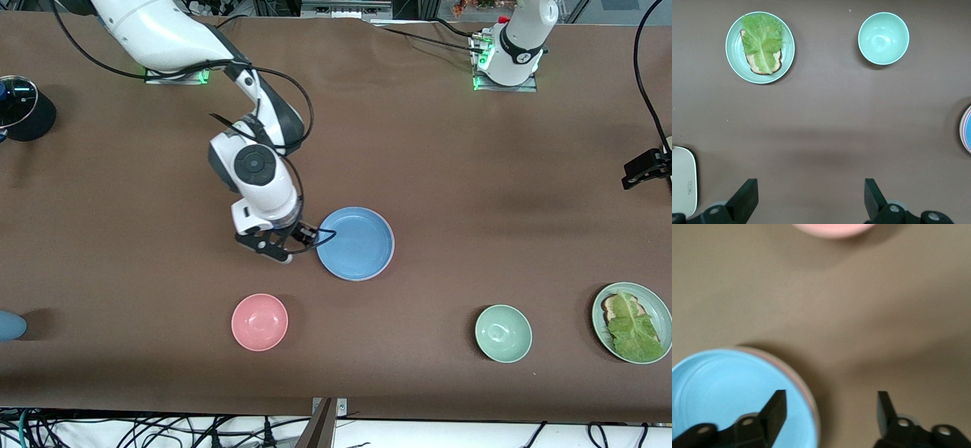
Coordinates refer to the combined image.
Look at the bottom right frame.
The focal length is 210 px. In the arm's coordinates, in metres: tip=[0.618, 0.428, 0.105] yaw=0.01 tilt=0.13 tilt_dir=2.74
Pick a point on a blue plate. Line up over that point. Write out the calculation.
Blue plate: at (725, 399)
Going straight down, the gripper lands at: (847, 365)
Offset right in the image ≈ -0.159 m
Offset up in the image ≈ -0.045 m
Image right, in the arm's axes = (cos(yaw), sin(yaw)) = (cos(0.01), sin(0.01)) = (1.000, 0.010)
Image up, in the arm's axes = (-sin(yaw), cos(yaw)) = (-0.010, 1.000)
Move = offset right × image right + offset up × image up = -0.159 × (1.000, 0.010) + (-0.045) × (-0.010, 1.000) = (-0.159, -0.047) m
Goal = tip + move = (0.618, 0.428) + (-0.159, -0.047) = (0.459, 0.381) m
Length of the move = √((-0.159)² + (-0.047)²) = 0.166 m
Lined up before moving (within 0.02 m)? 0.166 ≥ 0.02, so no
